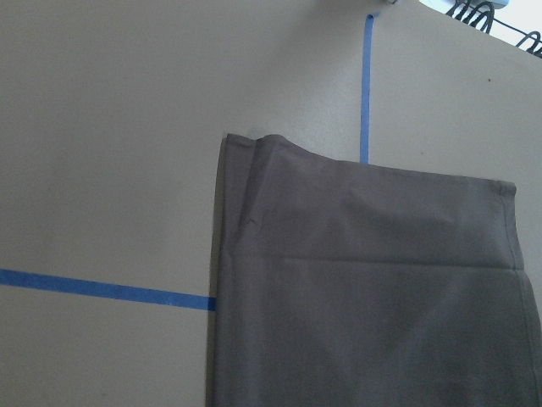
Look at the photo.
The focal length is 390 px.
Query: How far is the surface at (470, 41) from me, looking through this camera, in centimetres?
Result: 51.0cm
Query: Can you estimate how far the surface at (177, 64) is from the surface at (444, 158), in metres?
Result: 0.296m
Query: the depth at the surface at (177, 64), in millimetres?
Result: 348mm
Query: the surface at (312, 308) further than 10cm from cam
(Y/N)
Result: Y
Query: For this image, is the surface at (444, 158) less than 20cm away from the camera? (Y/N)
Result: N
